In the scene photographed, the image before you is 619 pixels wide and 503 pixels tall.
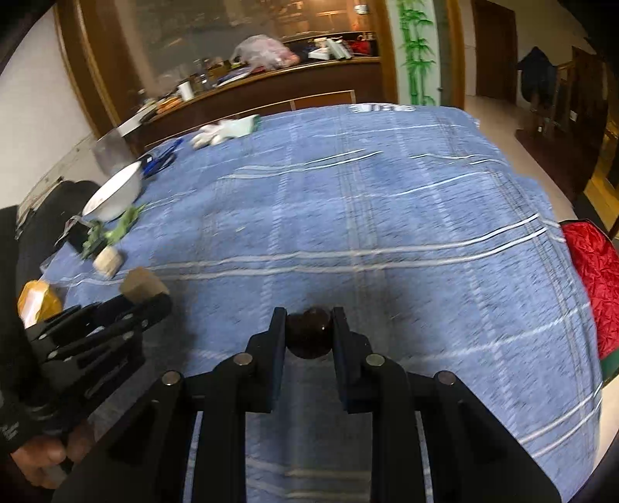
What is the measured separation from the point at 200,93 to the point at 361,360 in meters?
0.923

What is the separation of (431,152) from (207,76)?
864mm

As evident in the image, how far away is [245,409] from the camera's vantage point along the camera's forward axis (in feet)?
0.201

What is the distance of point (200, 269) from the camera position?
0.625 ft

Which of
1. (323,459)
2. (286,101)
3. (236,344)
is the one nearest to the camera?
(323,459)

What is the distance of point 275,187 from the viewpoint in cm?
24.4

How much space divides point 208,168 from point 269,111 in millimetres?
452

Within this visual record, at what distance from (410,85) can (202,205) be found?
31.81 inches

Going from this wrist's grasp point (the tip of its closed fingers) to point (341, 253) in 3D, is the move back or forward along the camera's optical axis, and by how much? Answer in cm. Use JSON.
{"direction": "forward", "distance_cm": 4.2}

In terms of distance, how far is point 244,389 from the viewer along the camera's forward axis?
0.213ft

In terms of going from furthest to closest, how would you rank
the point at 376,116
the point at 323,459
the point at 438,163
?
the point at 376,116 → the point at 438,163 → the point at 323,459

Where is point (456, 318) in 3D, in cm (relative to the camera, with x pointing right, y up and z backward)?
(9.0, -3.8, -12.0)

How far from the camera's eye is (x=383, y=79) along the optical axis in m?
0.528

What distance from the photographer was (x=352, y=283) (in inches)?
6.05

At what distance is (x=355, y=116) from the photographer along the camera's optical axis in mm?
307

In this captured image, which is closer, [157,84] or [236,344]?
[236,344]

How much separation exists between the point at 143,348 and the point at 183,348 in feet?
0.148

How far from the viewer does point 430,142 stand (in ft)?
0.774

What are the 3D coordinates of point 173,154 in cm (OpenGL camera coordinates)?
(-28.4, 21.8, -42.2)

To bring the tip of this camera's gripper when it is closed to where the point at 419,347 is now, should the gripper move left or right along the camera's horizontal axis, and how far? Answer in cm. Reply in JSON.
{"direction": "right", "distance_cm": 6.3}

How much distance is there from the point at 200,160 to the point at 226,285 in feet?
0.895

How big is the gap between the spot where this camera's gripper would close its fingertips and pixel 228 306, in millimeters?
65

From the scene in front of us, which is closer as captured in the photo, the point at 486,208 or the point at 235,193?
the point at 486,208

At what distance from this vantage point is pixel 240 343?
0.142 m

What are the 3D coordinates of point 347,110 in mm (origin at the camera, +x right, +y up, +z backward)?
(68, 241, -340)

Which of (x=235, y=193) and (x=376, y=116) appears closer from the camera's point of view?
(x=235, y=193)

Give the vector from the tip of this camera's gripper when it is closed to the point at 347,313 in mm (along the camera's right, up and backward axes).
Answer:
(24, 2, -12)
